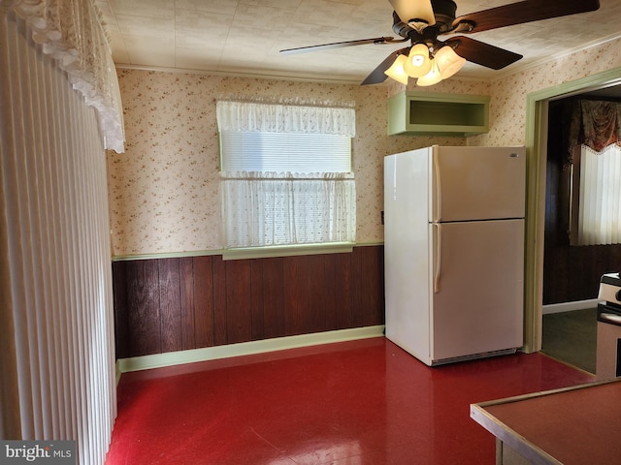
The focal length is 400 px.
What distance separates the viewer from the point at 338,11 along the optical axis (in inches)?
84.7

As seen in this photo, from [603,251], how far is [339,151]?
3.40 m

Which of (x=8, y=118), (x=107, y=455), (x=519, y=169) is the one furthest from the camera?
(x=519, y=169)

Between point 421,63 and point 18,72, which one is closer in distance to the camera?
point 18,72

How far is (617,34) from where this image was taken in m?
2.53

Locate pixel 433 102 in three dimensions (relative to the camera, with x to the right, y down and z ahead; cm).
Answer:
(110, -117, 362)

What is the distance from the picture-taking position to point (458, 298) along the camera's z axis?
3.11 meters

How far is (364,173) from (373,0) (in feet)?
5.88

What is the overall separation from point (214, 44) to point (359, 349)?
2.64 m

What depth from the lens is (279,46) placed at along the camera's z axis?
2674mm

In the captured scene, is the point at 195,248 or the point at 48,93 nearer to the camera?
the point at 48,93

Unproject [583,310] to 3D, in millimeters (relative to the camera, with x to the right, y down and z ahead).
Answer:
(3096, 885, 4586)

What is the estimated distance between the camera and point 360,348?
3555 millimetres

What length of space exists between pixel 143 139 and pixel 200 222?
29.9 inches

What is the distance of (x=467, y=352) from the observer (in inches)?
125

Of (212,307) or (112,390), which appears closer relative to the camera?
(112,390)

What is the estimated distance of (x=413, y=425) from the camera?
7.78ft

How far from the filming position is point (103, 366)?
210 cm

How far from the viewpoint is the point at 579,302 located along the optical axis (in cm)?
462

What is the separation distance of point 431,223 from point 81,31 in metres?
2.43

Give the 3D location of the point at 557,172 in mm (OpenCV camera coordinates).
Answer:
(2642, -638, 4328)

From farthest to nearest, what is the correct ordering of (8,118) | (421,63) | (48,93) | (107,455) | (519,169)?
(519,169), (107,455), (421,63), (48,93), (8,118)

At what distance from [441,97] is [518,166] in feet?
2.89
